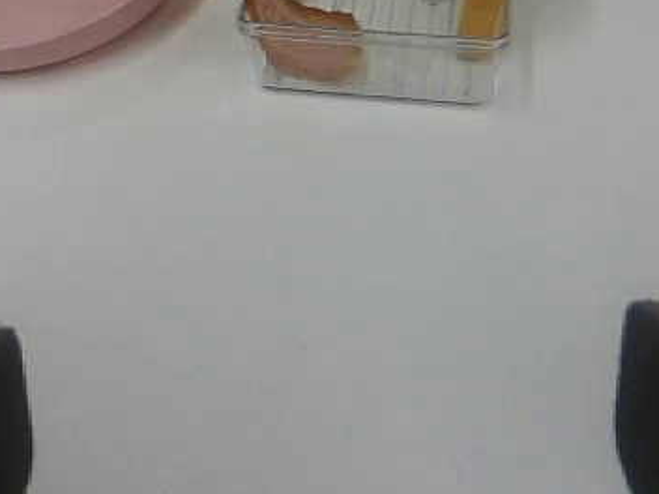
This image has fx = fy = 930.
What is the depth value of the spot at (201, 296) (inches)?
16.3 inches
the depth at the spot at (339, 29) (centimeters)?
44.2 centimeters
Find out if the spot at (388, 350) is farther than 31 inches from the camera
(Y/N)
N
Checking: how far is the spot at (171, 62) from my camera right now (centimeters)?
49.8 centimeters
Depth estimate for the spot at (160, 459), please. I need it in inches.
14.8 inches
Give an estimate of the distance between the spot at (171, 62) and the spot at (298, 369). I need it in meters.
0.197 meters
